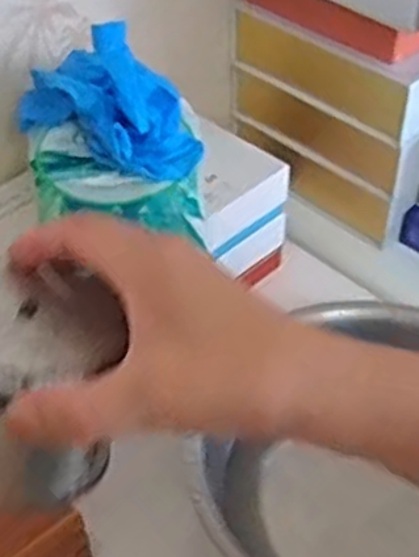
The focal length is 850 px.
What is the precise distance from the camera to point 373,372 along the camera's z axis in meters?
0.311

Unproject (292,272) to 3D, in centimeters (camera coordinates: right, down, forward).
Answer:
(6.3, -0.4, 67.5)

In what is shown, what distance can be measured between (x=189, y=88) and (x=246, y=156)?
9.4 cm

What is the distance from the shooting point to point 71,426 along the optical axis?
0.293m

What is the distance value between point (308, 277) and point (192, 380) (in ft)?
1.248

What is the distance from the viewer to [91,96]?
0.499m

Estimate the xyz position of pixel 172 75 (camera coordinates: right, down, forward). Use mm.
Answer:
(-28, -151, 639)

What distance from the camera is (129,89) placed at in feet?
1.621

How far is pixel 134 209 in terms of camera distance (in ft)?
1.567

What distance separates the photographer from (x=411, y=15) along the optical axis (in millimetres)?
530

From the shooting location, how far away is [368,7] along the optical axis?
1.804ft

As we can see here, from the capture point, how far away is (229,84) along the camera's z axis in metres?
0.688

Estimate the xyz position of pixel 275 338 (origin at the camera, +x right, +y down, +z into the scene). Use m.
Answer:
(0.023, 0.022, 0.310)

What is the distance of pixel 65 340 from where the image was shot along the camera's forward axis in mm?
329

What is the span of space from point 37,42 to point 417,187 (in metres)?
0.300

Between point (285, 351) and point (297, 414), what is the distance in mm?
23
